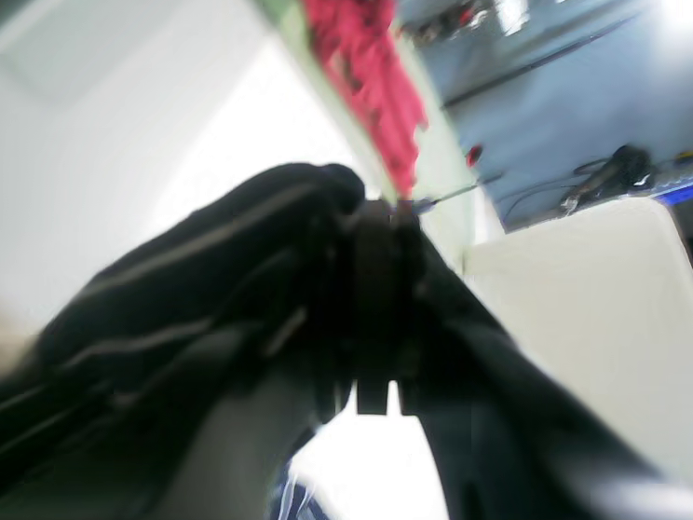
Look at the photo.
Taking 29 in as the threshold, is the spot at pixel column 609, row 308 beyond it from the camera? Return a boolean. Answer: True
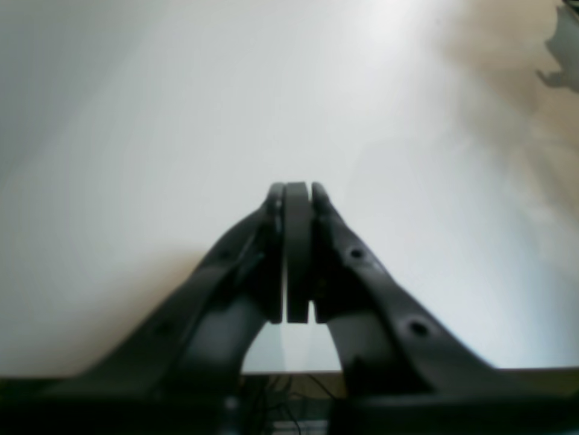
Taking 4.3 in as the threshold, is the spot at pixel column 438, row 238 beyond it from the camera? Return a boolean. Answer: True
